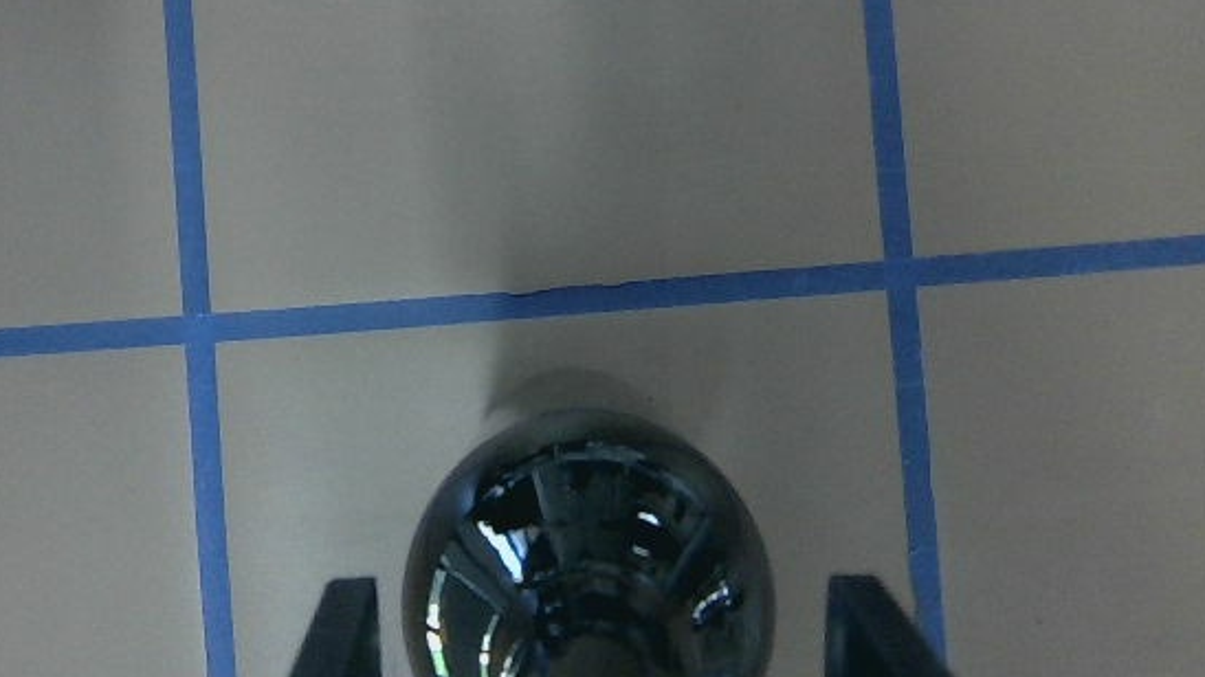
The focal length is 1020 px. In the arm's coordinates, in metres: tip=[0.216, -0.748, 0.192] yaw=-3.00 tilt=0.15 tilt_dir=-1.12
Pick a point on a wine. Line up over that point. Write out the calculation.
Wine: at (588, 574)
Where the gripper would land: (595, 580)
Error right in the image ≈ -0.001 m
Error up in the image ≈ 0.001 m
Image right, in the arm's axes = (cos(yaw), sin(yaw)) = (cos(-3.00), sin(-3.00)) = (-0.990, -0.141)
Image up, in the arm's axes = (-sin(yaw), cos(yaw)) = (0.141, -0.990)
Move = error right · image right + error up · image up = -0.001 · (-0.990, -0.141) + 0.001 · (0.141, -0.990) = (0.001, -0.001) m
Target = tip + move = (0.216, -0.748) + (0.001, -0.001) = (0.217, -0.749) m
Distance to move = √(0.001² + (-0.001)²) = 0.001 m
Lined up before the move (within 0.02 m)? 0.001 < 0.02, so yes
